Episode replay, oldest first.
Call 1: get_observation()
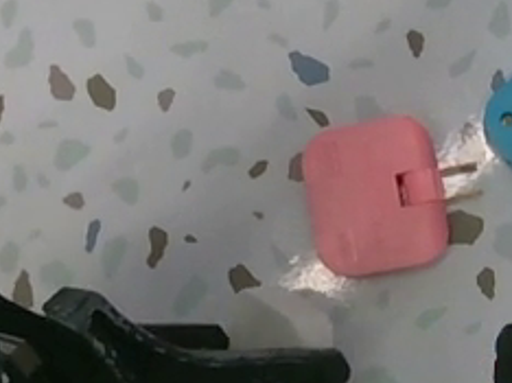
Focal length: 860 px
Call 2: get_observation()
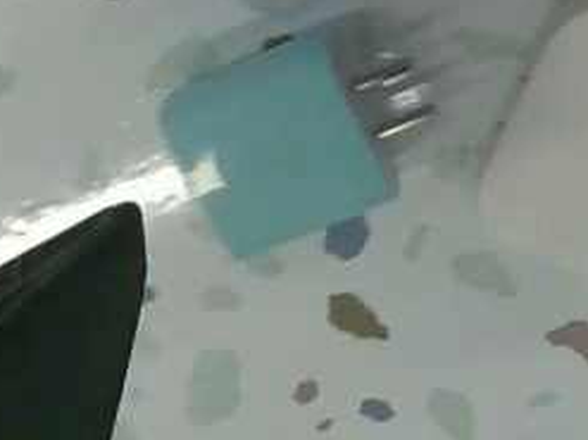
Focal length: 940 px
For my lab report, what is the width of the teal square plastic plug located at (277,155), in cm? That'd be about 4.2 cm.
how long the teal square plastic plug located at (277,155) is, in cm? Probably 6.2 cm.
